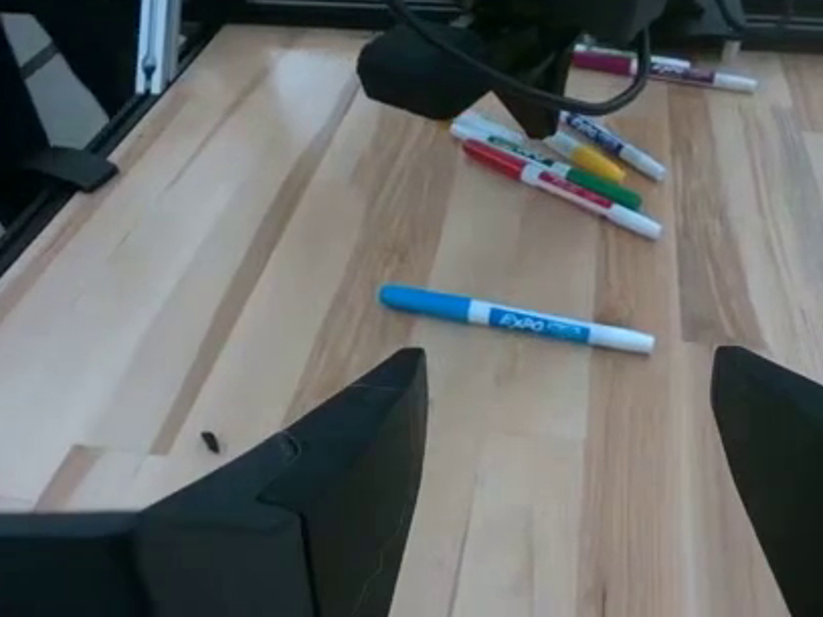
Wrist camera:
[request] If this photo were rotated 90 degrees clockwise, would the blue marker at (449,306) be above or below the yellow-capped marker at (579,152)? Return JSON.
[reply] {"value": "above"}
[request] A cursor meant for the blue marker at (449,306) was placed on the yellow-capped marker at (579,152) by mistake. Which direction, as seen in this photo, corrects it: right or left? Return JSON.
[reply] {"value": "left"}
